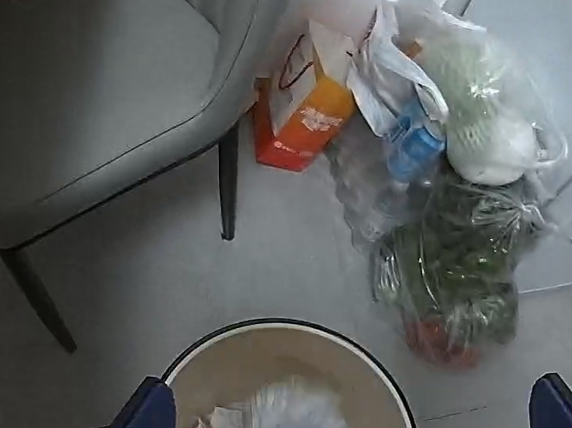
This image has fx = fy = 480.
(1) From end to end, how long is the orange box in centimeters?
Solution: 31.8 cm.
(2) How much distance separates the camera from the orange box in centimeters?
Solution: 88.4 cm.
